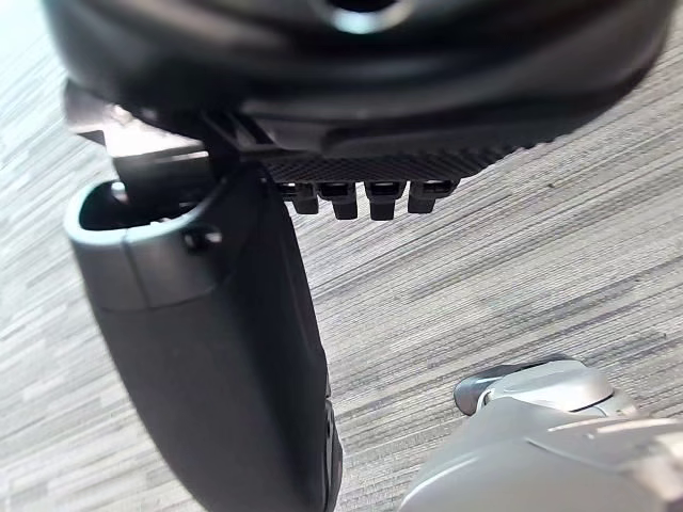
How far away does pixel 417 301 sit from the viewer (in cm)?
61.0

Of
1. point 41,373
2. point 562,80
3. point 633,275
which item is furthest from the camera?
point 41,373

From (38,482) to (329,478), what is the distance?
120.3cm

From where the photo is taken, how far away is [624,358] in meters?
0.494

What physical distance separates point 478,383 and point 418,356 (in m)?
0.120

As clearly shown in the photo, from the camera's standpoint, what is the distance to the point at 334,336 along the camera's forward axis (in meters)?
0.652

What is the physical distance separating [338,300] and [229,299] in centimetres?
62.1

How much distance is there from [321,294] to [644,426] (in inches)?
21.73

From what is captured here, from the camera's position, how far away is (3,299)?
1001mm

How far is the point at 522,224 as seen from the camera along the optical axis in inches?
22.59

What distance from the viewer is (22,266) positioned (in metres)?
1.005

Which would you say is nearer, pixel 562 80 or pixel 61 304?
pixel 562 80

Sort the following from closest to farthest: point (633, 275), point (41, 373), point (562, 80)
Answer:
point (562, 80) → point (633, 275) → point (41, 373)

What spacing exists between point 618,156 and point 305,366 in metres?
0.699

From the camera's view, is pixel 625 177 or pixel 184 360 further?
pixel 625 177

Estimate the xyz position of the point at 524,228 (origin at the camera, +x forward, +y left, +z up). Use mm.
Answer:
(572, -310, 52)

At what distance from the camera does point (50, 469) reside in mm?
803

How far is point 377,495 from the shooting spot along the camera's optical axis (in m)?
0.573

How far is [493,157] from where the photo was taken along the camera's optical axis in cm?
6.6

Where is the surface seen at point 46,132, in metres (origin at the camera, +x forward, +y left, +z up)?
(1.123, 1.070, 0.443)

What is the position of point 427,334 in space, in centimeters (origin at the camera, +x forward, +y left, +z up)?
(59.6, -14.5, -14.1)

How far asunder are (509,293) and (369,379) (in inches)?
11.72

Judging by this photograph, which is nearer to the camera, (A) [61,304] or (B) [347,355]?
(B) [347,355]
